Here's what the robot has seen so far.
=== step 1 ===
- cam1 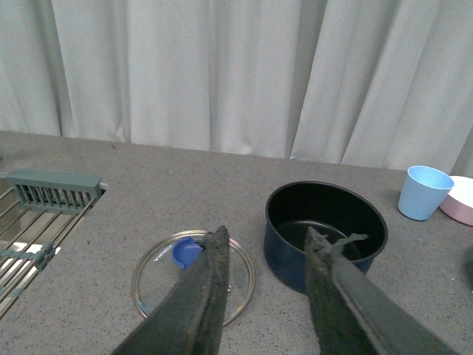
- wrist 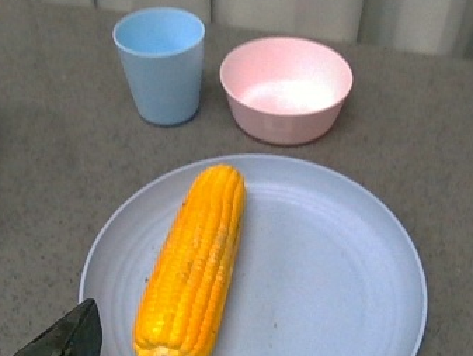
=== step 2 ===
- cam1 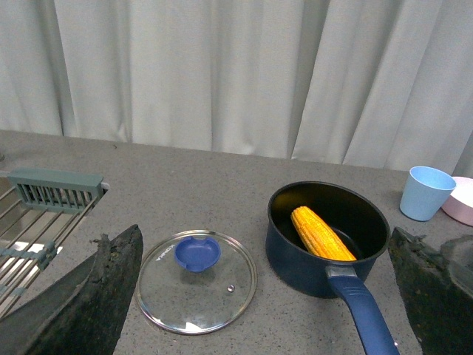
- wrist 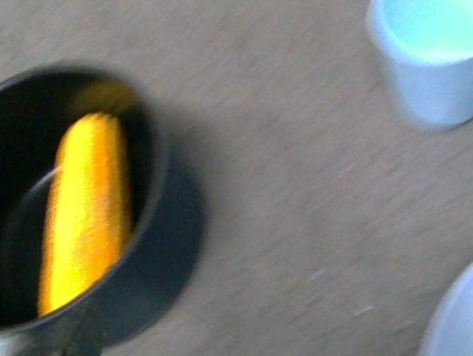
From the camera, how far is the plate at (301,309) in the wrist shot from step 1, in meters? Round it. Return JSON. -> {"result_m": 0.38}
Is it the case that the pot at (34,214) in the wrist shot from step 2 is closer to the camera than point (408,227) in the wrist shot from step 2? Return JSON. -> {"result": false}
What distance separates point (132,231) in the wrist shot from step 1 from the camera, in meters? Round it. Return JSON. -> {"result_m": 0.41}
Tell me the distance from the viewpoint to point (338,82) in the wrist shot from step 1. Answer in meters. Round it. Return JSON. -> {"result_m": 0.52}
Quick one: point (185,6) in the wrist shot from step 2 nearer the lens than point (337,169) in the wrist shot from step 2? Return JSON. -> {"result": false}
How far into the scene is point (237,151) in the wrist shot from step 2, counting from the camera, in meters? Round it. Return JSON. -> {"result_m": 0.40}
